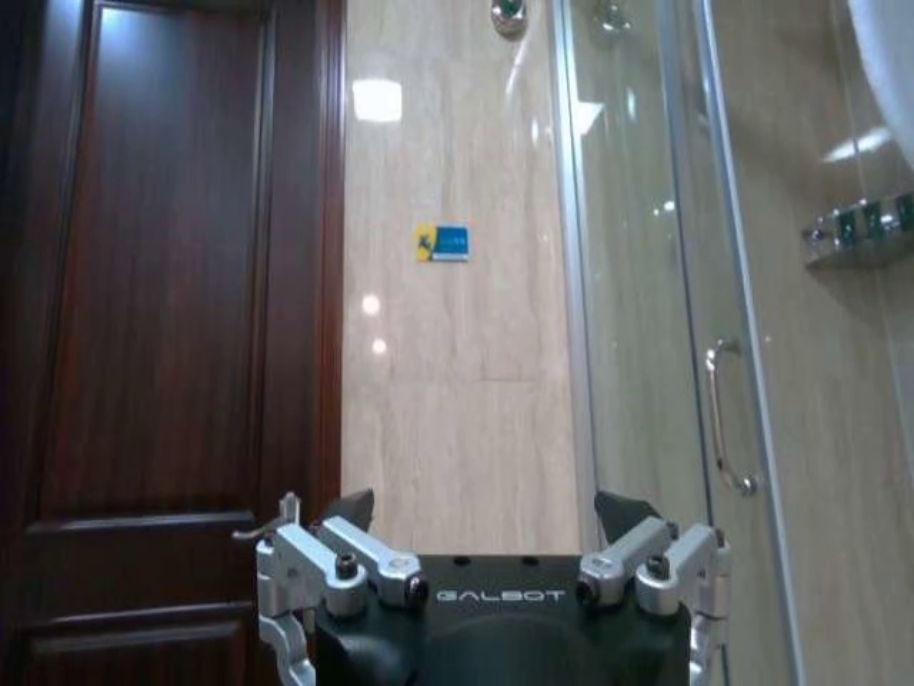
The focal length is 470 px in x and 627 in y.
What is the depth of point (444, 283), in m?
1.034
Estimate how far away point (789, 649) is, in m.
0.518
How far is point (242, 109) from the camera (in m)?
1.126
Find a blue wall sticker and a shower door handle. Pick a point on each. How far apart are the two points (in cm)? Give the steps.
Blue wall sticker: pixel (443, 243), depth ≈ 104.9 cm
Shower door handle: pixel (717, 416), depth ≈ 61.7 cm
Offset in the image plane ≈ 45.1 cm
Depth offset = 104.9 − 61.7 = 43.2 cm
Distance = √(offset in the image plane² + depth offset²) = √(45.1² + 43.2²) = 62.5 cm
